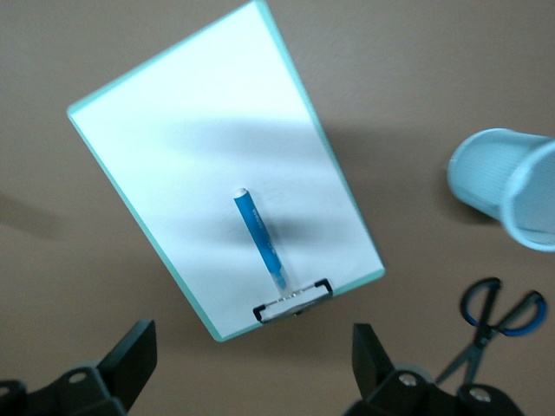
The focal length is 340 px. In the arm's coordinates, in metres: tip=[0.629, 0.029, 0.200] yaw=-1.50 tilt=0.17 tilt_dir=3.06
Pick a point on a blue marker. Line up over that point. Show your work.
Blue marker: pixel (249, 212)
Where the gripper would land: (272, 212)
Gap right in the image ≈ -0.024 m
Gap up in the image ≈ 0.004 m
Image right, in the arm's axes = (cos(yaw), sin(yaw)) = (cos(-1.50), sin(-1.50)) = (0.071, -0.997)
Image up, in the arm's axes = (-sin(yaw), cos(yaw)) = (0.997, 0.071)
Move = gap right * image right + gap up * image up = -0.024 * (0.071, -0.997) + 0.004 * (0.997, 0.071) = (0.002, 0.024) m
Target = tip + move = (0.629, 0.029) + (0.002, 0.024) = (0.631, 0.053) m
Distance to move = sqrt(0.002^2 + 0.024^2) = 0.024 m
Already lined up (within 0.02 m)? 0.024 >= 0.02, so no
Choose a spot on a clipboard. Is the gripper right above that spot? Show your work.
Clipboard: pixel (212, 119)
Where the gripper would land: (272, 212)
Gap right in the image ≈ -0.057 m
Gap up in the image ≈ 0.098 m
Image right, in the arm's axes = (cos(yaw), sin(yaw)) = (cos(-1.50), sin(-1.50)) = (0.071, -0.997)
Image up, in the arm's axes = (-sin(yaw), cos(yaw)) = (0.997, 0.071)
Move = gap right * image right + gap up * image up = -0.057 * (0.071, -0.997) + 0.098 * (0.997, 0.071) = (0.094, 0.064) m
Target = tip + move = (0.629, 0.029) + (0.094, 0.064) = (0.723, 0.093) m
Distance to move = sqrt(0.094^2 + 0.064^2) = 0.114 m
Lined up (within 0.02 m)? 0.114 >= 0.02, so no
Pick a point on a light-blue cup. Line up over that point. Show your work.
Light-blue cup: pixel (501, 168)
Where the gripper would land: (272, 212)
Gap right in the image ≈ 0.187 m
Gap up in the image ≈ 0.060 m
Image right, in the arm's axes = (cos(yaw), sin(yaw)) = (cos(-1.50), sin(-1.50)) = (0.071, -0.997)
Image up, in the arm's axes = (-sin(yaw), cos(yaw)) = (0.997, 0.071)
Move = gap right * image right + gap up * image up = 0.187 * (0.071, -0.997) + 0.060 * (0.997, 0.071) = (0.073, -0.182) m
Target = tip + move = (0.629, 0.029) + (0.073, -0.182) = (0.702, -0.153) m
Distance to move = sqrt(0.073^2 + (-0.182)^2) = 0.196 m
Already lined up (within 0.02 m)? 0.196 >= 0.02, so no
